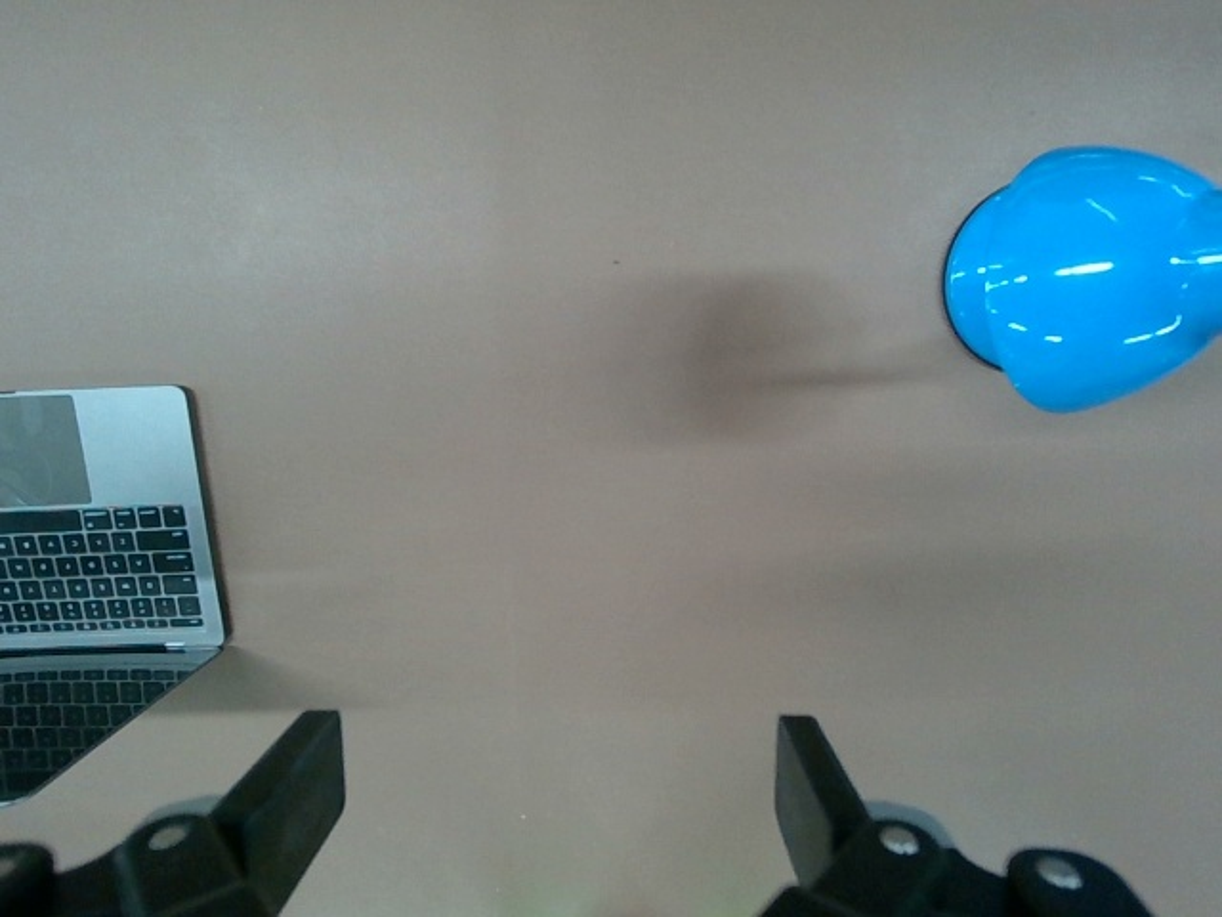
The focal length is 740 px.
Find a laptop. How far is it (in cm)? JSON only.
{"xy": [111, 606], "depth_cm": 58.2}
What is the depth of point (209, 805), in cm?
62.8
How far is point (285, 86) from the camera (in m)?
0.512
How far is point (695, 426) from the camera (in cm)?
56.1
